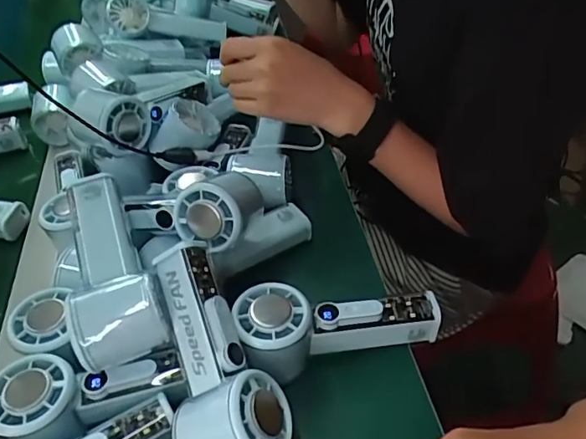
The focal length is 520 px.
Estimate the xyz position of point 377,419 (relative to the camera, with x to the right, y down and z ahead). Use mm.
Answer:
(66, 156, 403)

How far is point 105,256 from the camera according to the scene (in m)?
0.385

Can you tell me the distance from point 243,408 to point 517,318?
0.611m

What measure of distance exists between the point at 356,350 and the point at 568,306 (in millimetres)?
1011

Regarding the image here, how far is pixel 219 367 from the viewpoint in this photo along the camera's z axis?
1.118 ft

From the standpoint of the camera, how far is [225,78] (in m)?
0.475

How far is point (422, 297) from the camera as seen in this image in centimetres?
40.3

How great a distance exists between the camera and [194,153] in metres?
0.516

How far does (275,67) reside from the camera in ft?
1.397

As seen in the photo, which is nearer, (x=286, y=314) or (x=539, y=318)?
(x=286, y=314)

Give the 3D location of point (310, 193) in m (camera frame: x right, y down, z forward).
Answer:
(0.018, -0.027, 0.550)

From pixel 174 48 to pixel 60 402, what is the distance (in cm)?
46.1

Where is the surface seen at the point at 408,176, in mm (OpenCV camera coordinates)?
(108, -41, 485)

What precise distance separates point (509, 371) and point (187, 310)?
1017 millimetres

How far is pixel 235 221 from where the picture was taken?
1.304 ft

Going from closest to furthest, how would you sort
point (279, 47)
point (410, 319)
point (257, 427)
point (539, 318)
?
point (257, 427) → point (410, 319) → point (279, 47) → point (539, 318)

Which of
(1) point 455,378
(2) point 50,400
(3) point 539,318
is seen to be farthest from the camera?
(1) point 455,378

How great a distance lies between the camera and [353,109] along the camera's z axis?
459mm

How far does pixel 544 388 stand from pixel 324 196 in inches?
34.00

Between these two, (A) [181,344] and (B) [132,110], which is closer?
(A) [181,344]

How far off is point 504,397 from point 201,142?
0.973 metres

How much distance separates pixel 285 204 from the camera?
1.649 ft

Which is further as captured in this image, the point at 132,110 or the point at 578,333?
the point at 578,333
